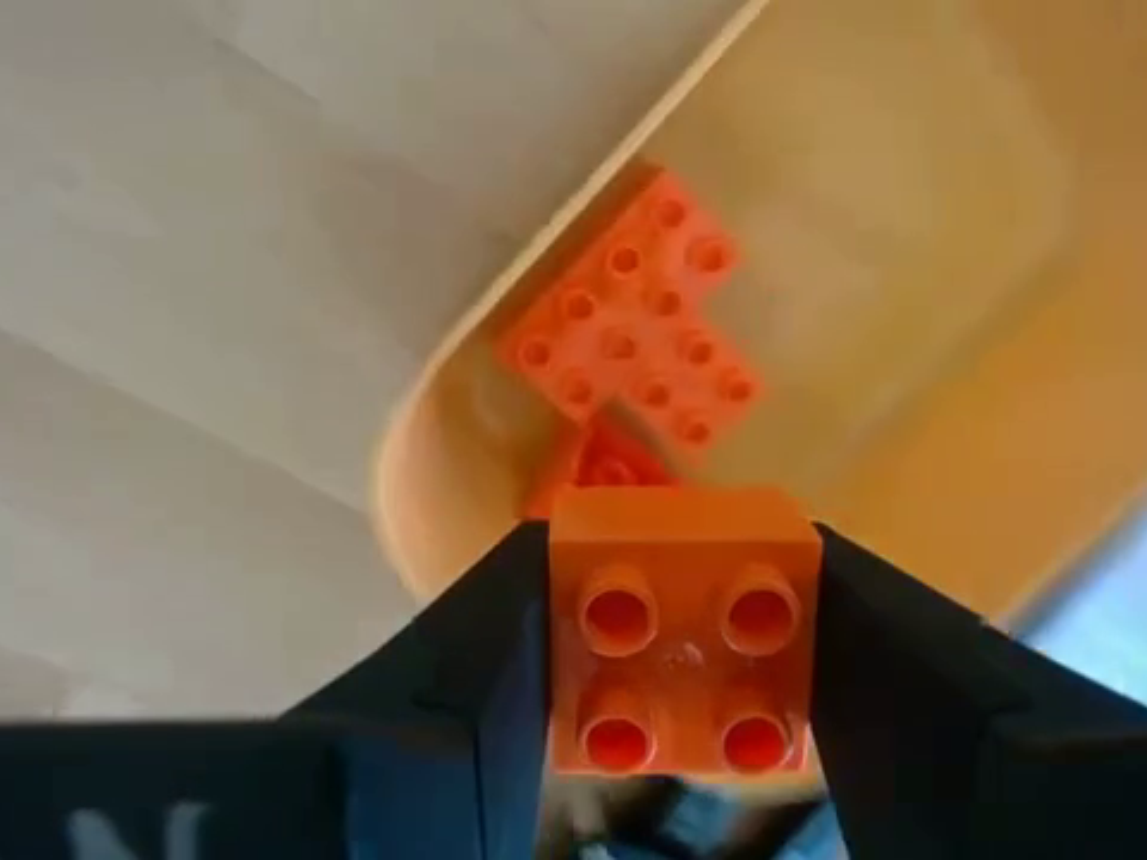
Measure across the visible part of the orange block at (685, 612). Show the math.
Physical span ≈ 3.6 cm
Edges: (685, 486), (685, 779)
Apparent span = 779 − 486 = 293 px
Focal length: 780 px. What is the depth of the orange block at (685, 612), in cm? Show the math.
Depth = focal length × physical span ÷ apparent span = 780 × 3.6 ÷ 293 = 9.6 cm
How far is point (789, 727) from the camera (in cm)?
9.0
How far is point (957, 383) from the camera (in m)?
0.252
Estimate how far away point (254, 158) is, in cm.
20.6
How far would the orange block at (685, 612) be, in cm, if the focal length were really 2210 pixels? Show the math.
Depth = focal length × physical span ÷ apparent span = 2210 × 3.6 ÷ 293 = 27.2 cm
